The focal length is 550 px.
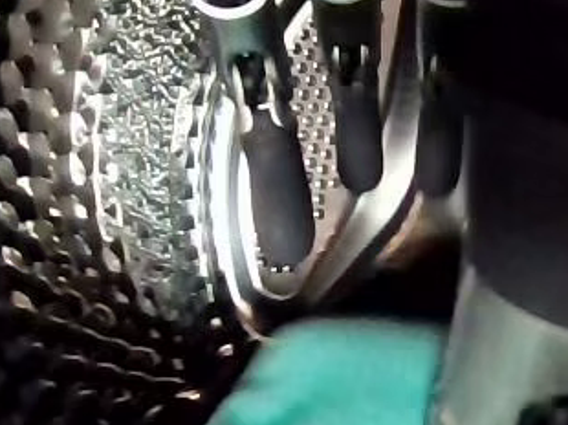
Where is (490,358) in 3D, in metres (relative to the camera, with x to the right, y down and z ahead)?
(0.026, 0.018, 0.066)

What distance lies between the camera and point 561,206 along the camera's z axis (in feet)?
0.18

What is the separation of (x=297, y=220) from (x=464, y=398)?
55mm

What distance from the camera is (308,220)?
0.392 ft

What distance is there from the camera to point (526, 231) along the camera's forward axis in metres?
0.06

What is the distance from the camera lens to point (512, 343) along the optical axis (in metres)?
0.06

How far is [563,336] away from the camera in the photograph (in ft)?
0.19

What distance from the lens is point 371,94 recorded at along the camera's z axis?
0.392 ft

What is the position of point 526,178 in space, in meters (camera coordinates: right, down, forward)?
(0.026, -0.004, 0.056)

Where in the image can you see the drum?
(11,129)

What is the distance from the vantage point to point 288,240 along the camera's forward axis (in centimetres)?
11.9

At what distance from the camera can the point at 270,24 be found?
100 mm
